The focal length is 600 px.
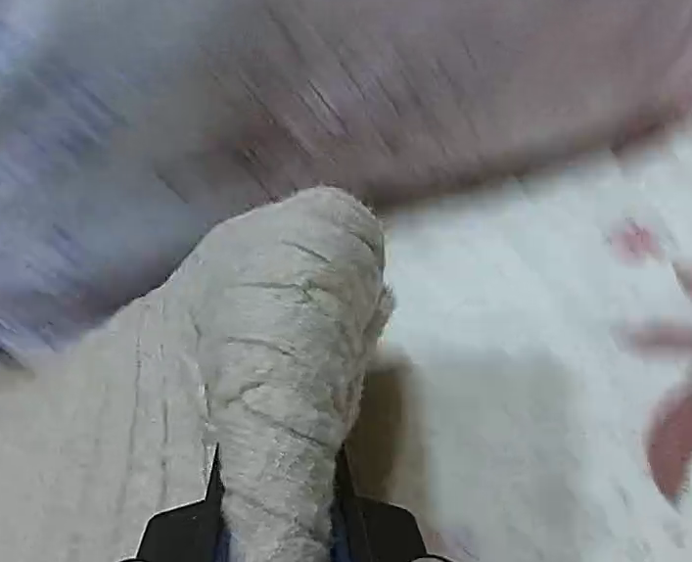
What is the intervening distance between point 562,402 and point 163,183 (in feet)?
0.566

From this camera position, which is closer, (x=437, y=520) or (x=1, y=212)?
(x=437, y=520)

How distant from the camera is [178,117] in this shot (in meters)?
0.217

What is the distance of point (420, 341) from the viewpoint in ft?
0.696

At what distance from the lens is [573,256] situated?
0.212m

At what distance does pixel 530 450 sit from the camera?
0.170m

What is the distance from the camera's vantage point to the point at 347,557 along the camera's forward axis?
8.7 centimetres

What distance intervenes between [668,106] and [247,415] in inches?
9.15

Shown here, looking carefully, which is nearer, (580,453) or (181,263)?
(580,453)

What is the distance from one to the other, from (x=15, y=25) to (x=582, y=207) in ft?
0.755

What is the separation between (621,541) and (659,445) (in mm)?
31

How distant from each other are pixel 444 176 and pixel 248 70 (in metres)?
0.091

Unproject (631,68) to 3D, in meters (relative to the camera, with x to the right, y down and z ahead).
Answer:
(0.120, -0.088, 0.219)

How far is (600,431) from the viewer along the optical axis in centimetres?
16.6

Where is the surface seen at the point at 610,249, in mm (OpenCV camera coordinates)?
(98, -12, 208)

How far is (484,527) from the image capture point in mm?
160

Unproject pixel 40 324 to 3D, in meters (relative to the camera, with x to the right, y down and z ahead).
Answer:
(-0.157, 0.022, 0.282)

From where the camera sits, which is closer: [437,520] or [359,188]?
[437,520]

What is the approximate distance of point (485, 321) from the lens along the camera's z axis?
0.681 feet

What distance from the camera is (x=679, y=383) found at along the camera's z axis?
0.166 m

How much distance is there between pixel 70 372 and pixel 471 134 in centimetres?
20.1
